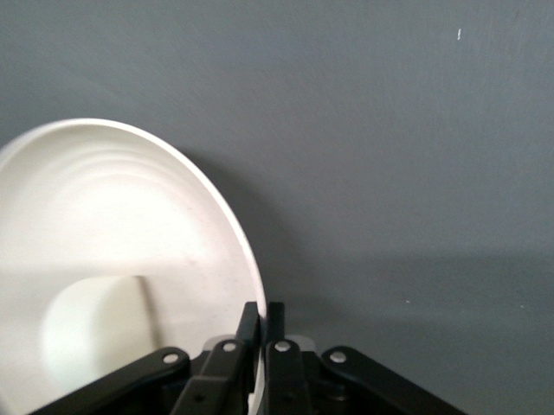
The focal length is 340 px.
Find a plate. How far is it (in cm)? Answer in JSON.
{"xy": [112, 216], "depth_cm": 19.0}
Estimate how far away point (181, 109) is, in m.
0.201
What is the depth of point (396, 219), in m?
0.202
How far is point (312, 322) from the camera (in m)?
0.213
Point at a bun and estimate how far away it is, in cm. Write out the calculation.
Pixel: (95, 337)
Edge pixels: (41, 352), (148, 301)
Apparent span = √((148 − 41)² + (352 − 301)²) = 119 px
Actual span ≈ 6.9 cm
Distance = focal length × actual span ÷ apparent span = 340 × 6.9 ÷ 119 = 19.7 cm
